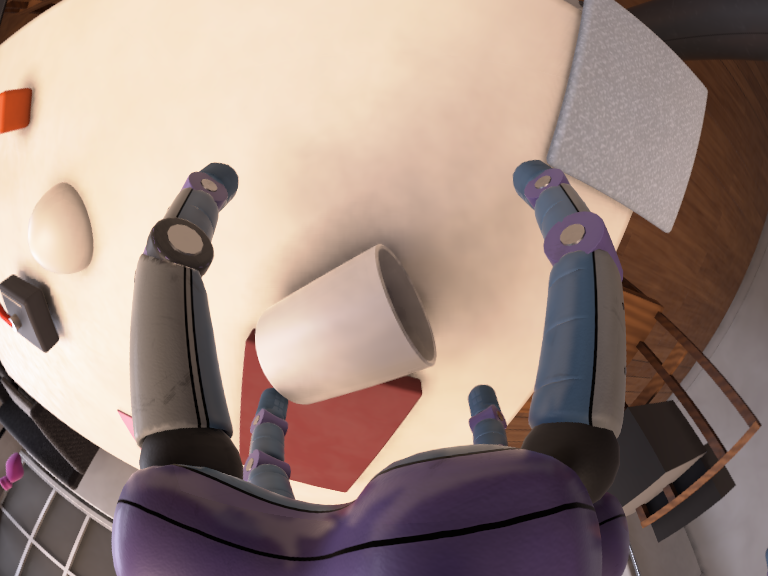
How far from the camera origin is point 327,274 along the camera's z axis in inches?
7.98

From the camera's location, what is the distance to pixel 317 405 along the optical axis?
0.293 meters

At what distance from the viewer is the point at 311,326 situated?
181 millimetres

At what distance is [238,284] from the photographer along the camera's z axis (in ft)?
0.829

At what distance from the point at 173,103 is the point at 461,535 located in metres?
0.295

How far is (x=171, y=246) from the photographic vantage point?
6.9 centimetres

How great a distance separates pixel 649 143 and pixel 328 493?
676 mm

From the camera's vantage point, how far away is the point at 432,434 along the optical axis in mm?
356

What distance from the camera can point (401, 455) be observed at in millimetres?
382

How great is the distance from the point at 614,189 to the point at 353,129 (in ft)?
0.718

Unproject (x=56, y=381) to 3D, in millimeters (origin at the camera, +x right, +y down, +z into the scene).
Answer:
(-788, 225, 383)

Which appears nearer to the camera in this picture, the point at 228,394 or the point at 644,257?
the point at 228,394

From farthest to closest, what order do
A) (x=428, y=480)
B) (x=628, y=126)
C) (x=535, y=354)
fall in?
(x=535, y=354)
(x=628, y=126)
(x=428, y=480)

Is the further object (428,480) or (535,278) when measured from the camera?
(535,278)

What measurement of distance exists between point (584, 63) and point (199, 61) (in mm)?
298

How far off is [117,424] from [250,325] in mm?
534

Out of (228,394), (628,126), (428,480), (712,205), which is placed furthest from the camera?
(712,205)

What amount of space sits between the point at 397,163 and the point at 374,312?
11.1 cm

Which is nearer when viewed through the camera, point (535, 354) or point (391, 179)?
point (391, 179)

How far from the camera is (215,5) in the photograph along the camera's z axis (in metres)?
0.134

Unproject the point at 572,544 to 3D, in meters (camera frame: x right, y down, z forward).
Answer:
(0.019, 0.026, 0.018)

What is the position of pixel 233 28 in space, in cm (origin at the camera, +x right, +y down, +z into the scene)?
(-11.5, -19.8, 14.7)

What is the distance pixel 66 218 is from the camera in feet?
0.608
